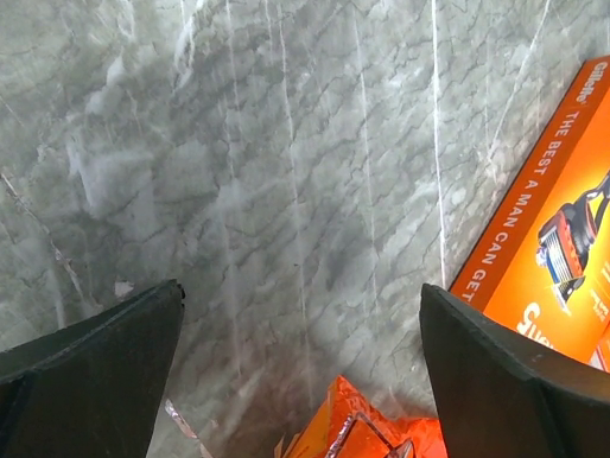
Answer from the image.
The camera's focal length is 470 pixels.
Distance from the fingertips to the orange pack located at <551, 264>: 144 millimeters.
